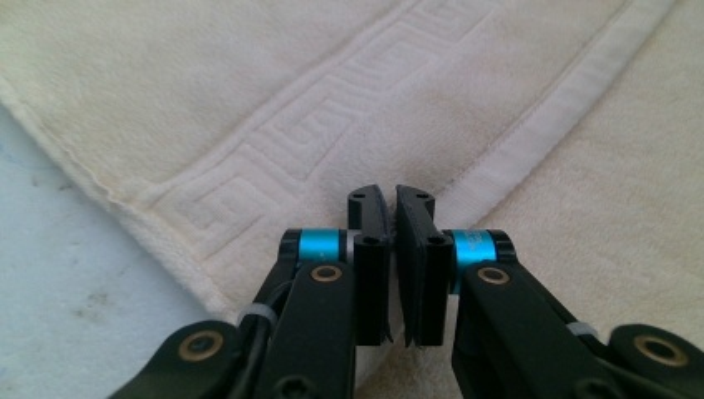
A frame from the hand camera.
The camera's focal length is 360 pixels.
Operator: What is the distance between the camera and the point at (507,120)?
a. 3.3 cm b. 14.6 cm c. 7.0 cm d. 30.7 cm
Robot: b
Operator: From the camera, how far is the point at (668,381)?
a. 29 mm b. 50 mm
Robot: b
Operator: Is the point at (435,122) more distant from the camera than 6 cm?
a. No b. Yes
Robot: b
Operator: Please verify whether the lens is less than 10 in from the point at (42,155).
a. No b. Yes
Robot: b
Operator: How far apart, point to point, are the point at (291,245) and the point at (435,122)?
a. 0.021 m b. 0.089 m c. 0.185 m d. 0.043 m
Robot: b
